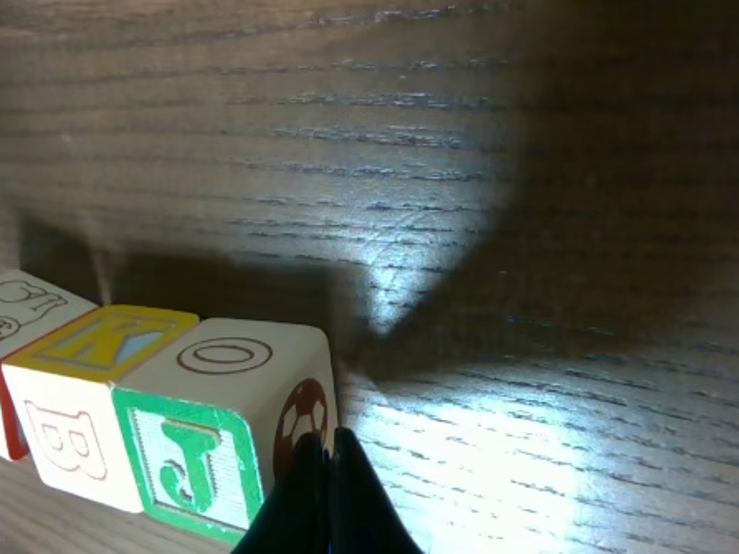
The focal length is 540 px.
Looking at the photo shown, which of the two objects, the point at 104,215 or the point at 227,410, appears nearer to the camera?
the point at 227,410

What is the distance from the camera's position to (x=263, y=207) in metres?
0.10

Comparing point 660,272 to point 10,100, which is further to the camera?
point 10,100

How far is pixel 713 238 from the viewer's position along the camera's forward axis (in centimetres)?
7.7

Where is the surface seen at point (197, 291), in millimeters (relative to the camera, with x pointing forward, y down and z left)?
(113, 3, 37)

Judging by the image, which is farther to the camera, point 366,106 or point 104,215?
point 104,215

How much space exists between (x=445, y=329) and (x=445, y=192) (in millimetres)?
24

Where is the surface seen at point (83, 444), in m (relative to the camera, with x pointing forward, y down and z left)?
(0.095, 0.031, 0.053)

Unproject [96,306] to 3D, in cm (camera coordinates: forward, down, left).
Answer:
(12.4, 0.7, 6.6)

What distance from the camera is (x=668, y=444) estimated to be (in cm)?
8.9

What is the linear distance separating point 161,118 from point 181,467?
0.07m

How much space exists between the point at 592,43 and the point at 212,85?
0.201 ft

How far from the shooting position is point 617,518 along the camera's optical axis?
97 mm

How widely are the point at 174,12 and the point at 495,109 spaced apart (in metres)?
0.06

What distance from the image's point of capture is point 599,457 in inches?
3.72

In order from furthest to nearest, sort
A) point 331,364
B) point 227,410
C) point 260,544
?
point 331,364
point 227,410
point 260,544

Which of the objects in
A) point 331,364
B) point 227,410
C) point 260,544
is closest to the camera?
point 260,544

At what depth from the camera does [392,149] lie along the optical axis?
8.8cm

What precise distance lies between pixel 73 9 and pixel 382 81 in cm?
6.5

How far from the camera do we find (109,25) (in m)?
0.10

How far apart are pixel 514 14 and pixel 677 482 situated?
0.252 feet

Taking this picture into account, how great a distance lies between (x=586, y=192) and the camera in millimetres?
80

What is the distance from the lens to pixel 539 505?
0.335 feet
